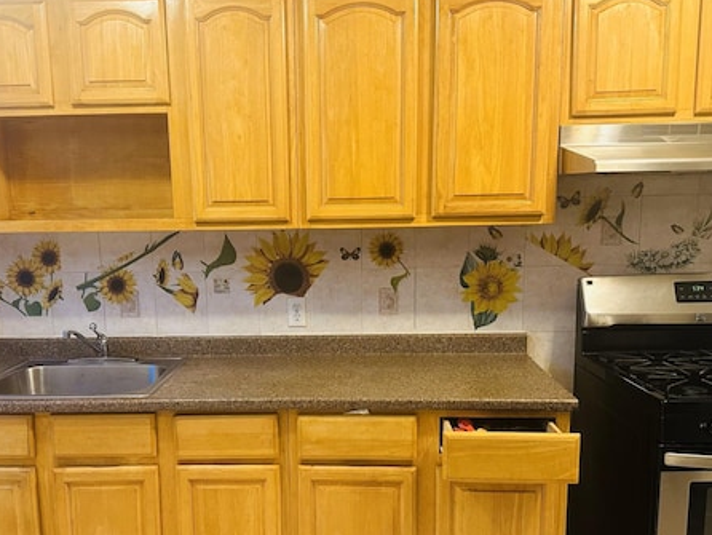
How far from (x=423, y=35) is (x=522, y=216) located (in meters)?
0.64

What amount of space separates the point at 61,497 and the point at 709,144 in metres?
2.21

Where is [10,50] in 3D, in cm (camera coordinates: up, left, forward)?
(69, 110, 204)

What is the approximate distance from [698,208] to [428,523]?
1.50 m

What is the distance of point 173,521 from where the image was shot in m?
1.91

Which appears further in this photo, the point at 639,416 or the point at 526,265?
the point at 526,265

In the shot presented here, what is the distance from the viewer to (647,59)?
2065 millimetres

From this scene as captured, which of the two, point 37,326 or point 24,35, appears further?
point 37,326

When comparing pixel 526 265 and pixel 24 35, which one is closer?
pixel 24 35

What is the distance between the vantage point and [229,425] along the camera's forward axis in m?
1.89

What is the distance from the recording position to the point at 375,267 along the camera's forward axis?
8.00 ft

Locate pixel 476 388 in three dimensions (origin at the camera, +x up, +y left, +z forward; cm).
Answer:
(-37, -36, 197)

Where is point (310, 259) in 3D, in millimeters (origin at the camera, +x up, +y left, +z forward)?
(28, 173, 2431)

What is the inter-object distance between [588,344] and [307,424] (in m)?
1.07

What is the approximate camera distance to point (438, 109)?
2.08 m

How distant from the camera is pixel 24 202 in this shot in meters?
2.38

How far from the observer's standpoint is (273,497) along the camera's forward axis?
1.91 metres

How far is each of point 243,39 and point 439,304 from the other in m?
1.15

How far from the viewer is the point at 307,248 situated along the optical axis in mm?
2429

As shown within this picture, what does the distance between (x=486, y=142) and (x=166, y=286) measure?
1259 millimetres

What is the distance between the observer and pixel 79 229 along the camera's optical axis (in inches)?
82.9
